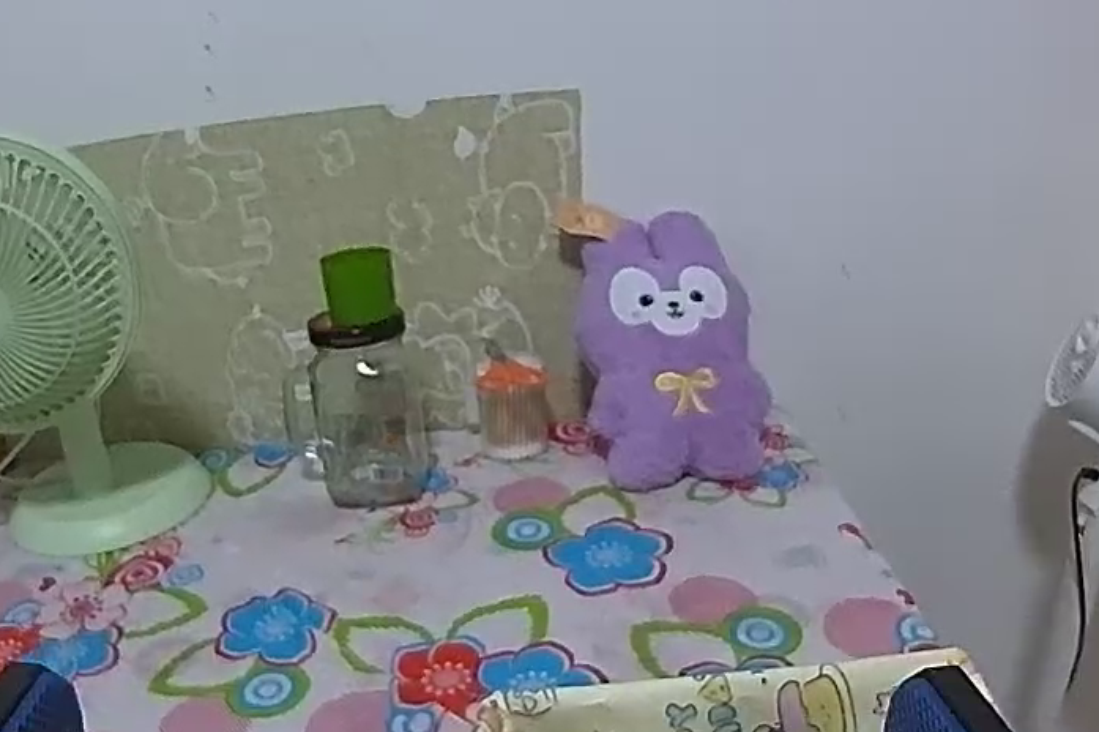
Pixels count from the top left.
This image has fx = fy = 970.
Wedging a spacer between the purple plush rabbit and the green lid, should it be placed just left or right of the green lid in the image? Answer: right
To put the green lid dead centre, is aiming the camera a bit more to the right the correct fix? Answer: no
